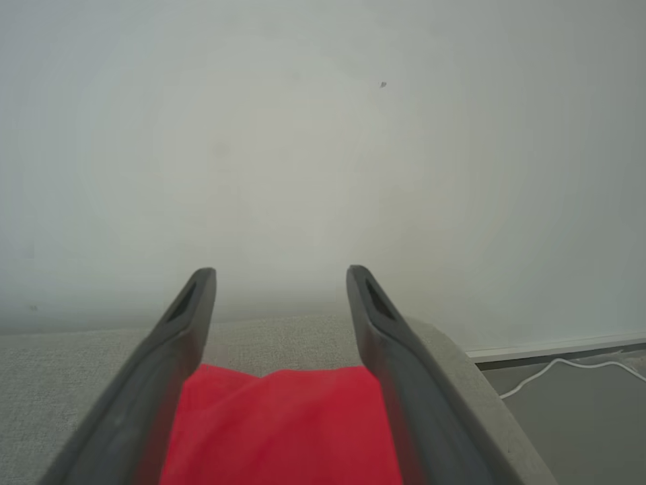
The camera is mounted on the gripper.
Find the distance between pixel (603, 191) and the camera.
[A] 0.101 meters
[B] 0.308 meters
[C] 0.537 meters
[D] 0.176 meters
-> [C] 0.537 meters
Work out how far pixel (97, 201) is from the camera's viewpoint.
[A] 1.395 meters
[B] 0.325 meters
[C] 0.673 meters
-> [B] 0.325 meters
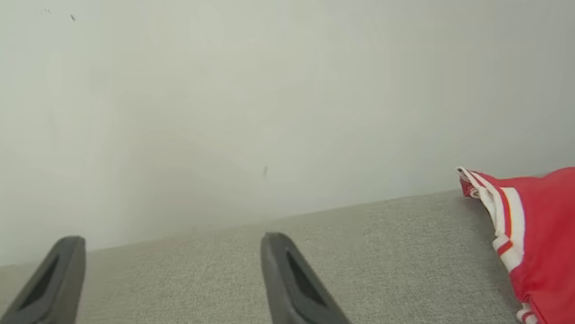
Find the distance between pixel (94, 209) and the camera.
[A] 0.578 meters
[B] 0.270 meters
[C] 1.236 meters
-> [A] 0.578 meters
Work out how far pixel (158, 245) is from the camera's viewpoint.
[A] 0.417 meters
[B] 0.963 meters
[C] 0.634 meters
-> [A] 0.417 meters
